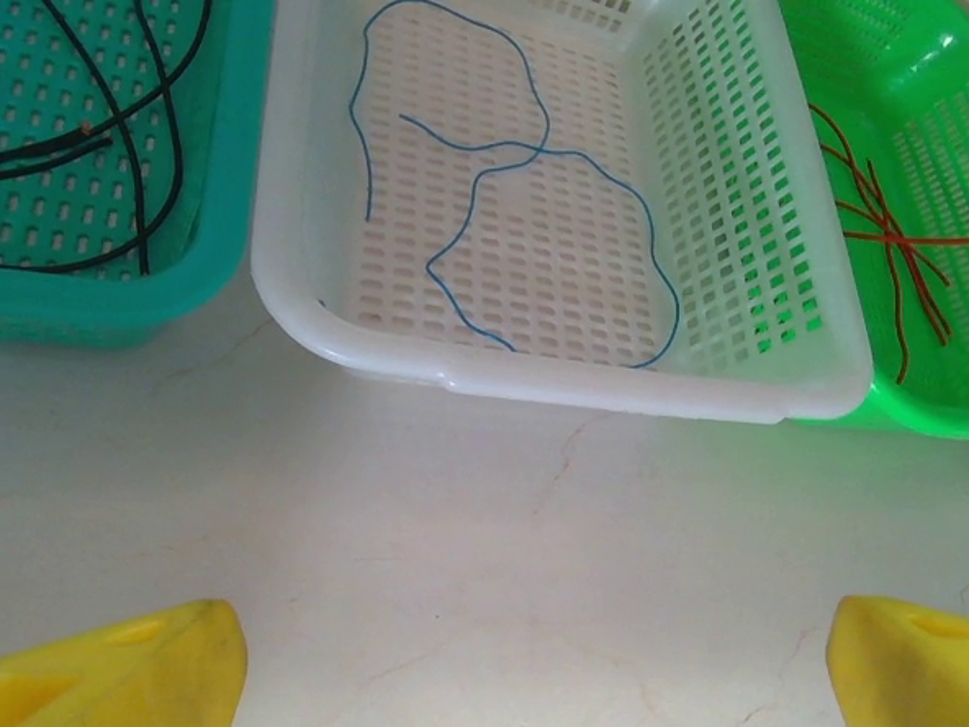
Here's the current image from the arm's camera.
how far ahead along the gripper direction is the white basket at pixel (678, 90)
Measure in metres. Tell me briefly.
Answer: Estimated 0.389 m.
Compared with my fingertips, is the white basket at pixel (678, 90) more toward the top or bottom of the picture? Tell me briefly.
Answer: The white basket at pixel (678, 90) is closer to the top edge than the fingertips.
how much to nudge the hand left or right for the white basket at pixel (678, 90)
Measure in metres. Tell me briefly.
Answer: Around 0.095 m to the right.
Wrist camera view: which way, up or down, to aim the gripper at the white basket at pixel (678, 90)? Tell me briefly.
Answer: It's up.
